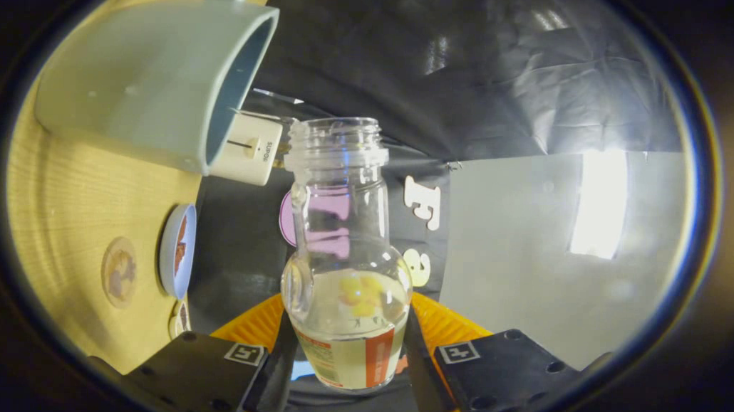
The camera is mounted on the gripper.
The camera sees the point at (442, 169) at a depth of 1.62 meters.
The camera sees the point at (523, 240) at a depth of 1.34 meters.
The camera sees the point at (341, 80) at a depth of 0.76 meters.
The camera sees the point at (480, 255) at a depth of 1.58 meters.
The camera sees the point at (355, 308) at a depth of 0.09 meters.
